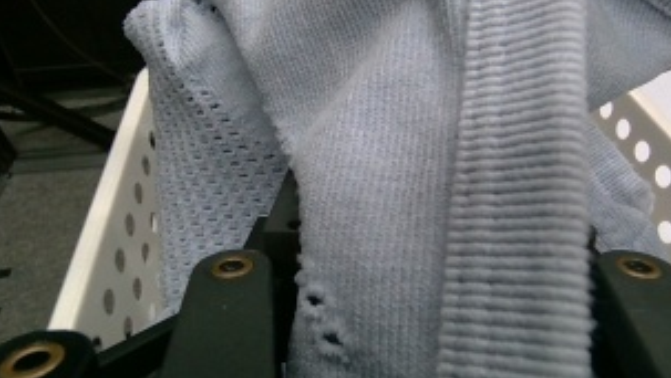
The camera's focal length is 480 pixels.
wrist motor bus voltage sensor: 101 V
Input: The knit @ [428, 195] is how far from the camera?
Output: Roughly 7.2 cm.
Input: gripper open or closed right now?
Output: open, with fabric between the fingers
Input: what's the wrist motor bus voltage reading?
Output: The wrist motor bus voltage reads 101 V.
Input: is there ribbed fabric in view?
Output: yes
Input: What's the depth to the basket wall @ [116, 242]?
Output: About 15.3 cm.
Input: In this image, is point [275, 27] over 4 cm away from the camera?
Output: Yep.
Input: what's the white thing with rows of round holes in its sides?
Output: a plastic basket
